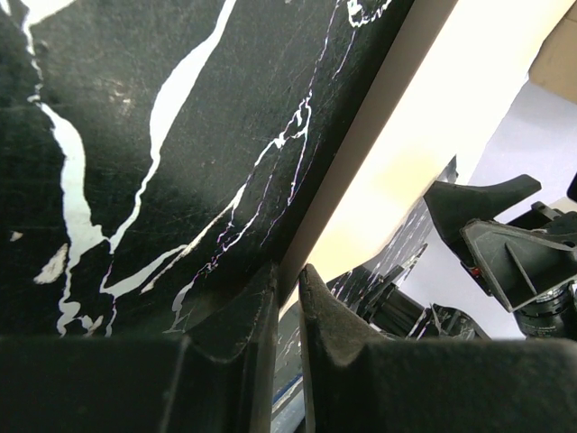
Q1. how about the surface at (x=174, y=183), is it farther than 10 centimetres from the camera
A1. No

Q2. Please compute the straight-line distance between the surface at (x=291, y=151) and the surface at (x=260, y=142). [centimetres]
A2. Around 1.8 centimetres

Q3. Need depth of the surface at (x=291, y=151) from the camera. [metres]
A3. Around 0.114 metres

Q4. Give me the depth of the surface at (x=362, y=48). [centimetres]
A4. Around 11.6 centimetres

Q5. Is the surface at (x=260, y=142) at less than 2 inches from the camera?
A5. No

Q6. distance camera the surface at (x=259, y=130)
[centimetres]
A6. Around 9.5 centimetres

